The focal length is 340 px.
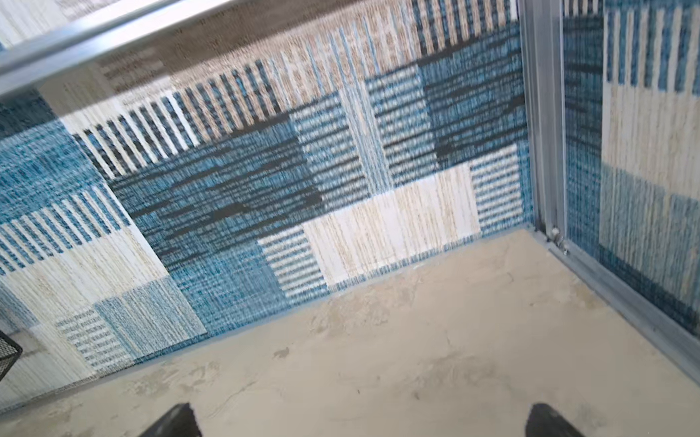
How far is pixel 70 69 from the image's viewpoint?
353 mm

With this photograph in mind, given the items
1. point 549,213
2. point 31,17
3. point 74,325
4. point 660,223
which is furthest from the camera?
point 74,325

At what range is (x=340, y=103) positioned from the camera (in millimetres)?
443

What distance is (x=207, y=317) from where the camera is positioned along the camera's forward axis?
0.550 meters

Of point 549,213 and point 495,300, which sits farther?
point 549,213

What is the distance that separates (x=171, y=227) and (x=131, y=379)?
22.9 centimetres

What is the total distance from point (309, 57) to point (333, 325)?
1.052 ft

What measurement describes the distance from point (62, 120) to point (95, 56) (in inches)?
4.89

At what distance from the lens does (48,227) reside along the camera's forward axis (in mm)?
472

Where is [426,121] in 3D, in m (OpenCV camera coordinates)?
(0.102, -0.121, 0.458)

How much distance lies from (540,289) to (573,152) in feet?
0.583

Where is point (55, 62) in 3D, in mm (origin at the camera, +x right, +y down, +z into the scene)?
(-289, -142, 348)

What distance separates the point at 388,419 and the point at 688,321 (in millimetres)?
323

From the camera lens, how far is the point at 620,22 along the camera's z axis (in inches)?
12.19

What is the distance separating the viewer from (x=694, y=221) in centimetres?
29.6

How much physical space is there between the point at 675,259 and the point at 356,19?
0.416 m

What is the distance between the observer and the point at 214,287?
53.0 cm

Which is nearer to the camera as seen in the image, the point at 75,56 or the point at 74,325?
the point at 75,56

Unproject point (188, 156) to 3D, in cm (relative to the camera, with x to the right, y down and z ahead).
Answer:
(-21.1, -7.4, 45.2)

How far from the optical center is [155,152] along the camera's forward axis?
44.6 centimetres

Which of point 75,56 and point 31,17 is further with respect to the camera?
point 31,17

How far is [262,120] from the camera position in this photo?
1.453 ft

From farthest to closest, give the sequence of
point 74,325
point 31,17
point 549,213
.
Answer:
point 74,325
point 549,213
point 31,17
